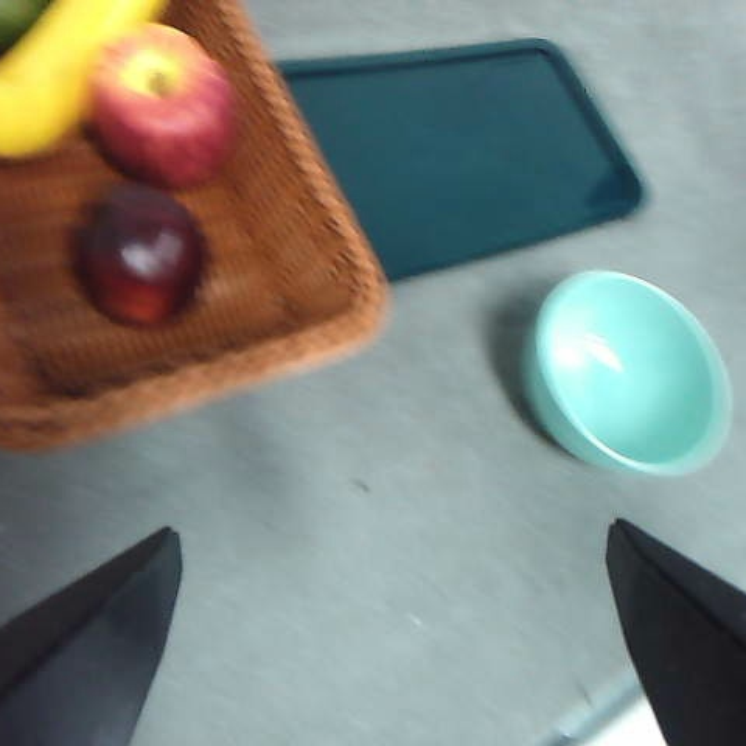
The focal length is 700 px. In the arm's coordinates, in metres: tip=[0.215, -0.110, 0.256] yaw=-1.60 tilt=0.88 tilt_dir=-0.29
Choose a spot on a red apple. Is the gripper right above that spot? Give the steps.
Red apple: pixel (163, 106)
Spot straight below the gripper: (250, 668)
Offset right in the image ≈ -0.072 m
Offset up in the image ≈ 0.238 m
Image right, in the arm's axes = (cos(yaw), sin(yaw)) = (cos(-1.60), sin(-1.60)) = (-0.029, -1.000)
Image up, in the arm's axes = (-sin(yaw), cos(yaw)) = (1.000, -0.029)
Move = offset right · image right + offset up · image up = -0.072 · (-0.029, -1.000) + 0.238 · (1.000, -0.029) = (0.240, 0.065) m
Target = tip + move = (0.215, -0.110) + (0.240, 0.065) = (0.455, -0.045) m
Length of the move = √(0.240² + 0.065²) = 0.249 m
Lined up (within 0.02 m)? 0.249 ≥ 0.02, so no
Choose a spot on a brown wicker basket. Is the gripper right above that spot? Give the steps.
Brown wicker basket: pixel (310, 233)
Spot straight below the gripper: (250, 668)
Offset right in the image ≈ 0.006 m
Offset up in the image ≈ 0.206 m
Image right, in the arm's axes = (cos(yaw), sin(yaw)) = (cos(-1.60), sin(-1.60)) = (-0.029, -1.000)
Image up, in the arm's axes = (-sin(yaw), cos(yaw)) = (1.000, -0.029)
Move = offset right · image right + offset up · image up = 0.006 · (-0.029, -1.000) + 0.206 · (1.000, -0.029) = (0.206, -0.012) m
Target = tip + move = (0.215, -0.110) + (0.206, -0.012) = (0.421, -0.122) m
Length of the move = √(0.206² + (-0.012)²) = 0.206 m
Lined up (within 0.02 m)? 0.206 ≥ 0.02, so no
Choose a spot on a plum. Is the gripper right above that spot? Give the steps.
Plum: pixel (140, 254)
Spot straight below the gripper: (250, 668)
Offset right in the image ≈ -0.071 m
Offset up in the image ≈ 0.160 m
Image right, in the arm's axes = (cos(yaw), sin(yaw)) = (cos(-1.60), sin(-1.60)) = (-0.029, -1.000)
Image up, in the arm's axes = (-sin(yaw), cos(yaw)) = (1.000, -0.029)
Move = offset right · image right + offset up · image up = -0.071 · (-0.029, -1.000) + 0.160 · (1.000, -0.029) = (0.162, 0.066) m
Target = tip + move = (0.215, -0.110) + (0.162, 0.066) = (0.377, -0.044) m
Length of the move = √(0.162² + 0.066²) = 0.175 m
Lined up (within 0.02 m)? 0.175 ≥ 0.02, so no
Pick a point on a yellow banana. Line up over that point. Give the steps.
Yellow banana: pixel (36, 80)
Spot straight below the gripper: (250, 668)
Offset right in the image ≈ -0.131 m
Offset up in the image ≈ 0.250 m
Image right, in the arm's axes = (cos(yaw), sin(yaw)) = (cos(-1.60), sin(-1.60)) = (-0.029, -1.000)
Image up, in the arm's axes = (-sin(yaw), cos(yaw)) = (1.000, -0.029)
Move = offset right · image right + offset up · image up = -0.131 · (-0.029, -1.000) + 0.250 · (1.000, -0.029) = (0.254, 0.124) m
Target = tip + move = (0.215, -0.110) + (0.254, 0.124) = (0.469, 0.014) m
Length of the move = √(0.254² + 0.124²) = 0.283 m
Lined up to begin with (within 0.02 m)? 0.283 ≥ 0.02, so no
